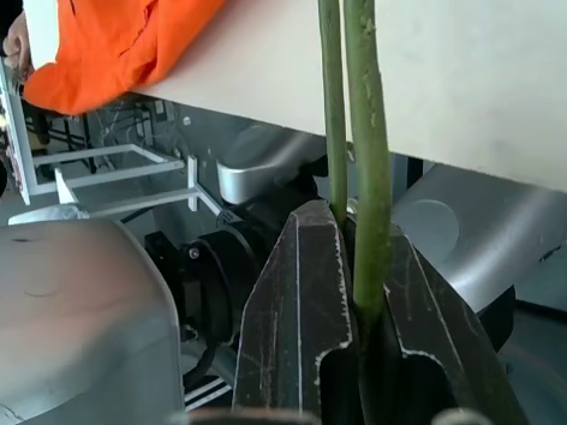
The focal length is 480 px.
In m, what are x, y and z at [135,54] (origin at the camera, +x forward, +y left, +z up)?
(0.270, 0.085, 0.090)

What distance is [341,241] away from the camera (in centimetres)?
7.3

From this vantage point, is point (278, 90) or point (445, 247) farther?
point (445, 247)

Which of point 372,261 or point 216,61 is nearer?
point 372,261

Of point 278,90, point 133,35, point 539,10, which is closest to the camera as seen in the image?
point 539,10

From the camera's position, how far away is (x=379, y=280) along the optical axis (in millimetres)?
64

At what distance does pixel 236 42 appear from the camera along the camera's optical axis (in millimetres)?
209

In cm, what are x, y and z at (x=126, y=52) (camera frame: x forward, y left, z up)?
(28.1, 9.3, 9.5)

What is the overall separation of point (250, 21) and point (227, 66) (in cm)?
3.1

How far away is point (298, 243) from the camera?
0.073 m

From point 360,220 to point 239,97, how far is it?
0.551 feet

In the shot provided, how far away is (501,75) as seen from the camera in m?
0.113

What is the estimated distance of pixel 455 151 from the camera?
131 mm

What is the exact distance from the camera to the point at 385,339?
62 millimetres

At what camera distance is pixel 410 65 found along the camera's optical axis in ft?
0.444

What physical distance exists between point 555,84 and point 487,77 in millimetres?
18

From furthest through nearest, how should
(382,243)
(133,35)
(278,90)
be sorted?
(133,35) > (278,90) > (382,243)

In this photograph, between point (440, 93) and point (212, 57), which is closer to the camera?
point (440, 93)

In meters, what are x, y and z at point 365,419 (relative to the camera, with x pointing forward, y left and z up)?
(0.066, -0.011, -0.029)

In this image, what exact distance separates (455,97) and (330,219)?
0.068 metres

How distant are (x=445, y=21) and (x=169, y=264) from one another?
0.239 m

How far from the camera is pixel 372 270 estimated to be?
6.4cm

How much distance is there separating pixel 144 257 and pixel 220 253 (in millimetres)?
61
